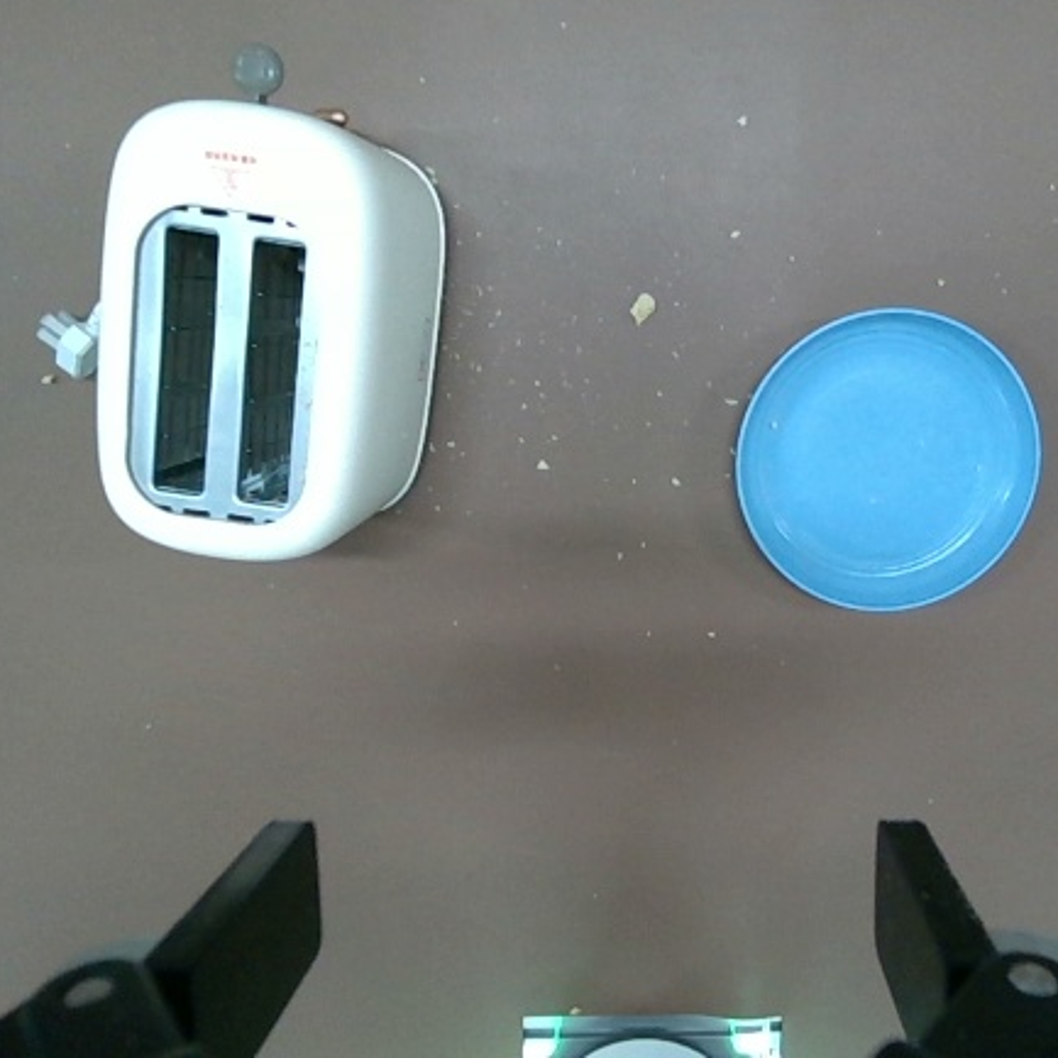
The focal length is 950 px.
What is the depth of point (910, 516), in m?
0.637
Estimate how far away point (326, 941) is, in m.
0.696
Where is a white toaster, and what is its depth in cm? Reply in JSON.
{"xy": [274, 245], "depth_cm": 46.4}
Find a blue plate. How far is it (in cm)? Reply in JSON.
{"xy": [888, 436], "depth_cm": 62.7}
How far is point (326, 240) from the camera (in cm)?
44.3
